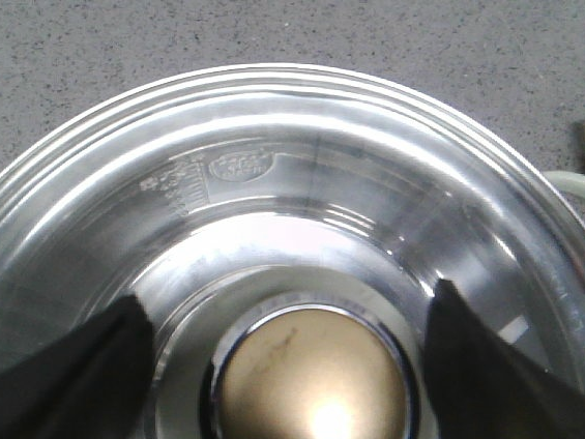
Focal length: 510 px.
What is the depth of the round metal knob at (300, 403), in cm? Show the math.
True span ≈ 3.8 cm
Edge pixels: (216, 403), (405, 403)
Span in the image = 405 − 216 = 189 px
Distance from the camera = focal length × true span ÷ span in the image = 510 × 3.8 ÷ 189 = 10.3 cm
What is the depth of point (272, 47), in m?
0.38
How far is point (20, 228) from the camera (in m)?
0.17
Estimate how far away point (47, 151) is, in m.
0.17
